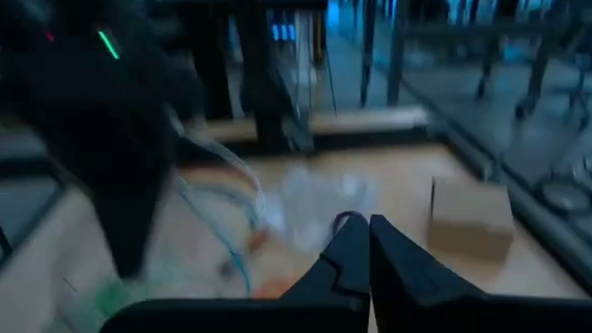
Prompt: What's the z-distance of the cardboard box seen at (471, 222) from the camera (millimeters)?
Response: 436 mm

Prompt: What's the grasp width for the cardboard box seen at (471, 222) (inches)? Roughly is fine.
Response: 4 in

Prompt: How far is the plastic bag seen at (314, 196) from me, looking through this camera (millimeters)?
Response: 560 mm

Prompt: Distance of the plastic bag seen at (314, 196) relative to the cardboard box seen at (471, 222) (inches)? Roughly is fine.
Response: 10 in

